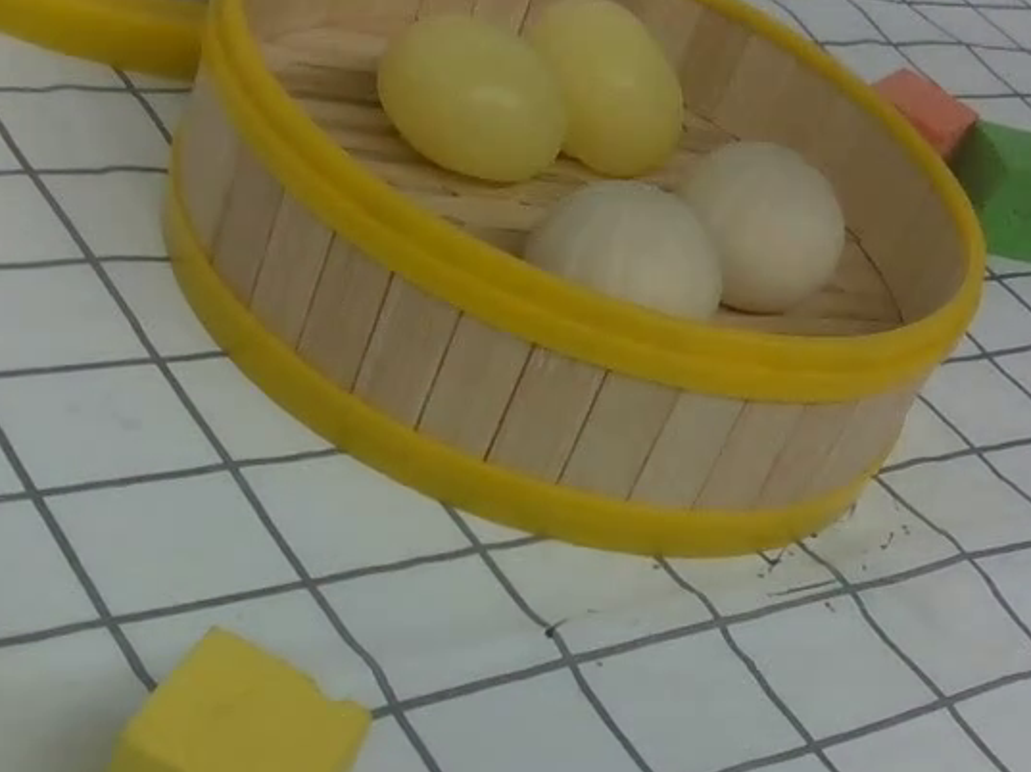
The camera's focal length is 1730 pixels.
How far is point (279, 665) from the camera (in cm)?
31.7
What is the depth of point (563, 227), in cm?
42.4
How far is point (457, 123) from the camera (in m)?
0.457
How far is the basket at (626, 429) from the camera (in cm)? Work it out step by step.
Actual size ≈ 19.5 cm
Opposite edges: (200, 67), (910, 399)
Size in the image = √((910 − 200)² + (399 − 67)²) = 784 px
Distance = focal length × actual size / size in the image = 1730 × 19.5 / 784 = 43.0 cm
